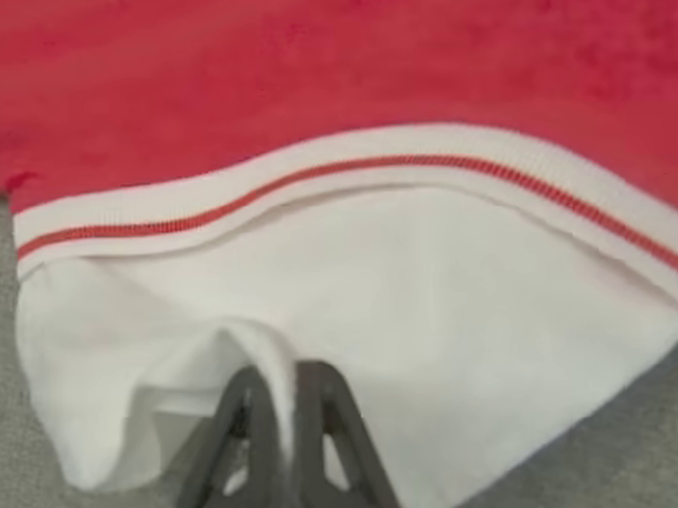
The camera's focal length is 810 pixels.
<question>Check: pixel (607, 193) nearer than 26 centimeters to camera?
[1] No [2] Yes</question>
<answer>2</answer>
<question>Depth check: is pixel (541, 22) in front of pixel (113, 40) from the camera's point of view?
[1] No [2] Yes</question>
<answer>2</answer>
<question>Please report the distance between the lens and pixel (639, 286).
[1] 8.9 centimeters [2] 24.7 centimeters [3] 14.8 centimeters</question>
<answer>3</answer>
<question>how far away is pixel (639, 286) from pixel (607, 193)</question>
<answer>1.7 centimeters</answer>
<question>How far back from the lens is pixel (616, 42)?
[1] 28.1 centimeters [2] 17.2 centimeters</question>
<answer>2</answer>
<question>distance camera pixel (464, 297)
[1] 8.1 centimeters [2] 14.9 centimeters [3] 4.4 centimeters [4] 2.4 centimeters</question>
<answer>2</answer>
